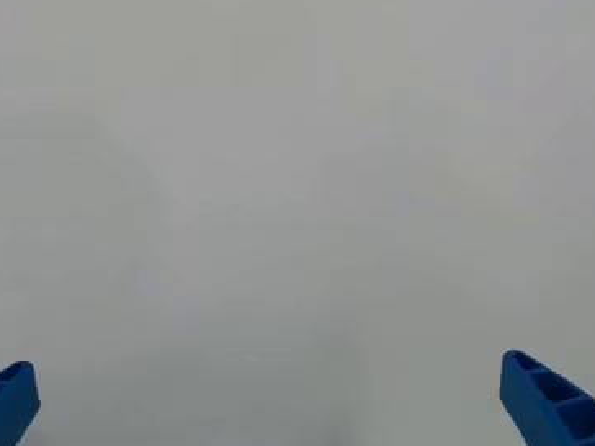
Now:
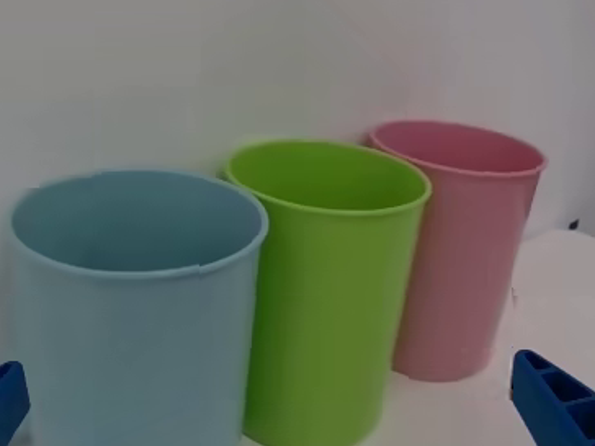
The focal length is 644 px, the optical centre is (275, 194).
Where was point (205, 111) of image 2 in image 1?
[442, 421]
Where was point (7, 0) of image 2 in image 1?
[30, 225]
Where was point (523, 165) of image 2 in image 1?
out of view
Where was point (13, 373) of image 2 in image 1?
on the gripper
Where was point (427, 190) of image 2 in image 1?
out of view
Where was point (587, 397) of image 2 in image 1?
on the gripper
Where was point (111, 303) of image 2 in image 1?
out of view
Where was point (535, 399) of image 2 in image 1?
on the gripper
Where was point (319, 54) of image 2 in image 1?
out of view
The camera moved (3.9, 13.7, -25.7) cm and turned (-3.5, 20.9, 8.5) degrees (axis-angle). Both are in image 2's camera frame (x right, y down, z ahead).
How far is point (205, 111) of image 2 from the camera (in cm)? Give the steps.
In image 1: (442, 421)
Lens distortion: small
With the camera's turn undone = (442, 421) rotated by (3.5, -20.9, -8.5) degrees = (230, 362)
Shift in y = 362 - 111 = 251 px
Pixels from centre = 362 - 194 = 168 px
Depth = (focal length * move down - pixels from centre * move ahead) / shift = (644 * 13.7 - 168 * (-25.7)) / 251 = (8822.8 - (-4317.6)) / 251 = 13140.4 / 251 = 52.4 cm
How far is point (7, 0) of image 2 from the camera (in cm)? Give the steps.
In image 1: (30, 225)
Lens distortion: small
With the camera's turn undone = (30, 225) rotated by (3.5, -20.9, -8.5) degrees = (-290, 253)
Shift in x = -290 - 7 = -297 px
Pixels from centre = -290 - 275 = -565 px
Depth = (focal length * move right - pixels from centre * move ahead) / shift = (644 * 3.9 - (-565) * (-25.7)) / (-297) = (2511.6 - 14520.5) / (-297) = -12008.9 / (-297) = 40.4 cm
